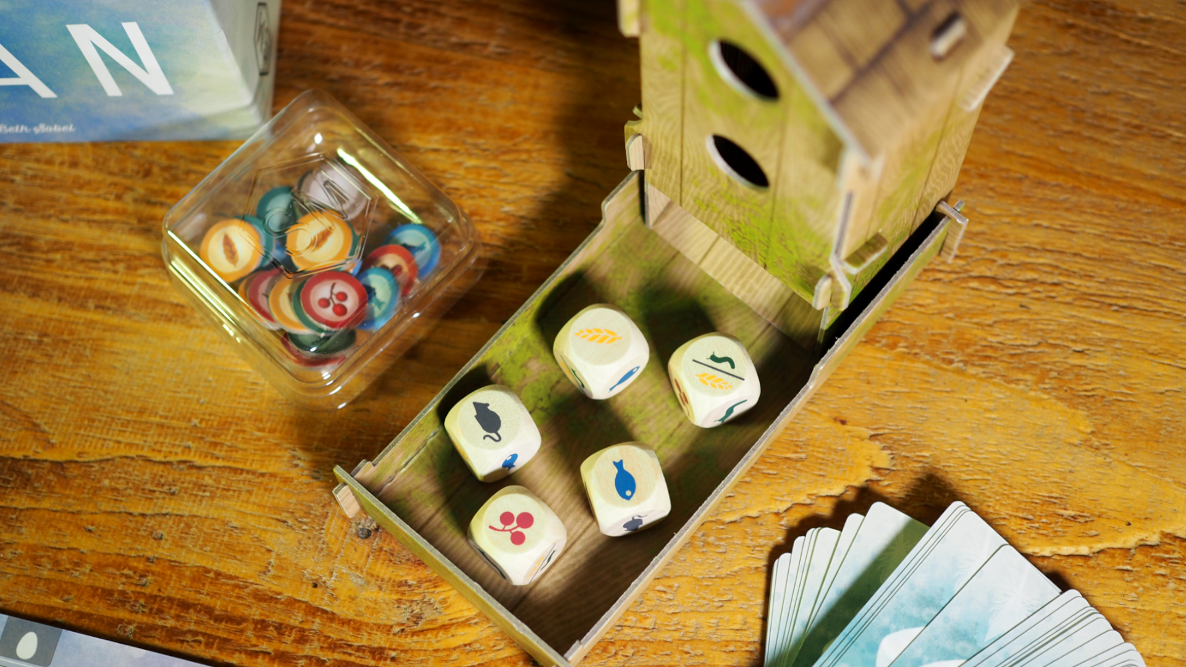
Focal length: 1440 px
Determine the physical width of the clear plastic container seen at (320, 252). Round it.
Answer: 6 cm
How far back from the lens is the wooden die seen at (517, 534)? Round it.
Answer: 28 cm
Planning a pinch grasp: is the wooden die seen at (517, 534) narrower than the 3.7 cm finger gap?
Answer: yes
